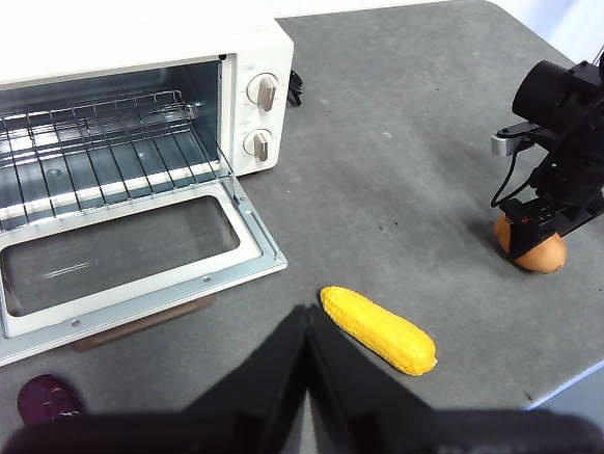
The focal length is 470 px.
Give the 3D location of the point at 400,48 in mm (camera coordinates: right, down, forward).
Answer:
(188, -342, 903)

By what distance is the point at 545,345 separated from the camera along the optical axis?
536mm

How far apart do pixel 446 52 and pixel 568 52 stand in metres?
0.836

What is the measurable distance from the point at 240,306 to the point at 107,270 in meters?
0.149

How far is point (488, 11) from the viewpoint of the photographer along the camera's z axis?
41.69 inches

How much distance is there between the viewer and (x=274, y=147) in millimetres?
584

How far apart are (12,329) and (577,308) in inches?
23.95

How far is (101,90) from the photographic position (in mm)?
596

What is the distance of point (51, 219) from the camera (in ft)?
1.650

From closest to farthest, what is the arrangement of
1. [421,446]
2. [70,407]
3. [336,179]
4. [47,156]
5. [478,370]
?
1. [421,446]
2. [70,407]
3. [478,370]
4. [47,156]
5. [336,179]

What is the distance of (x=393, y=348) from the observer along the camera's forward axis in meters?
0.475

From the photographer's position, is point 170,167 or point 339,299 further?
point 170,167

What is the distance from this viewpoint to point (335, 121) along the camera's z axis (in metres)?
0.737

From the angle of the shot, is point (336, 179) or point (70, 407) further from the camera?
point (336, 179)

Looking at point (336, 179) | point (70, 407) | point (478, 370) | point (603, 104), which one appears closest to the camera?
point (70, 407)

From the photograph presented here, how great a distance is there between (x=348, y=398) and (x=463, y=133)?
74.9 cm

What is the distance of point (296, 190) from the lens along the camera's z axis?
63.0 centimetres

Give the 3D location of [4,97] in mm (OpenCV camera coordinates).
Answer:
(-341, -149, 546)

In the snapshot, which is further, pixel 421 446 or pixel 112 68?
pixel 112 68

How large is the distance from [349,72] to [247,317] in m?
0.511

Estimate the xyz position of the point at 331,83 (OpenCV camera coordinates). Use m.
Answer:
(0.050, -0.243, 0.798)

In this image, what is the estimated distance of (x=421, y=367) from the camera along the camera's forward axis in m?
0.472

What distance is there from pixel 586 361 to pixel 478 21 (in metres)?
0.775
